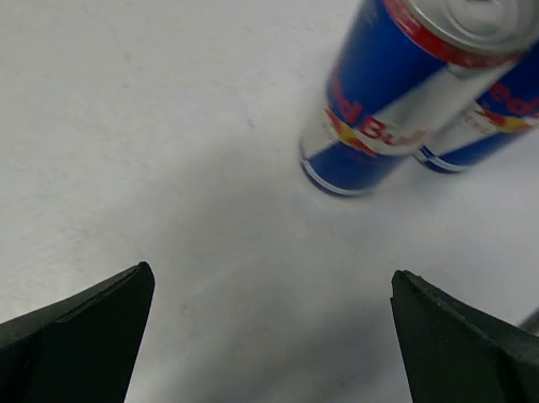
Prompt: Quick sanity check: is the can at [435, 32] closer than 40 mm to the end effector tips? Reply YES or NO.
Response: NO

